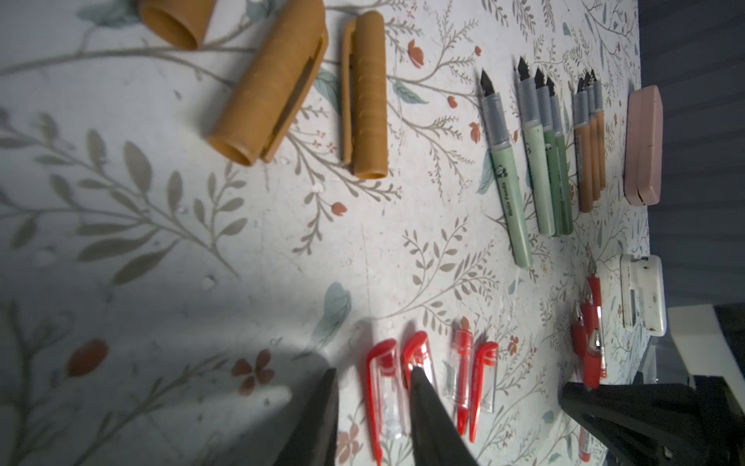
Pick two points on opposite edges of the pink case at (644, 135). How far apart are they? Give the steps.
True size ≈ 16.9 cm
Edge pixels: (641, 206), (647, 86)
Size in pixels = √((647 − 641)² + (206 − 86)²) = 120 px
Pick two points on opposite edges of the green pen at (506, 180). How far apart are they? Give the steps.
True size ≈ 12.0 cm
Edge pixels: (484, 72), (525, 268)
Size in pixels = √((525 − 484)² + (268 − 72)²) = 200 px
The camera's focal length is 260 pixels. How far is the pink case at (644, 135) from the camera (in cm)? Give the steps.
Distance from the camera = focal length × true size ÷ size in pixels = 260 × 16.9 ÷ 120 = 36.6 cm
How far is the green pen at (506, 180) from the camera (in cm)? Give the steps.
Distance from the camera = focal length × true size ÷ size in pixels = 260 × 12.0 ÷ 200 = 15.6 cm
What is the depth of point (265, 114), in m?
0.072
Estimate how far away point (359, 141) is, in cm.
9.5
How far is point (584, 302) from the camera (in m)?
0.268
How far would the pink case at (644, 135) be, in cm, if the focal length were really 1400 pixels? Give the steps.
Distance from the camera = focal length × true size ÷ size in pixels = 1400 × 16.9 ÷ 120 = 197.2 cm
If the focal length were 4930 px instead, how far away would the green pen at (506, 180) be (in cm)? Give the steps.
Distance from the camera = focal length × true size ÷ size in pixels = 4930 × 12.0 ÷ 200 = 295.8 cm
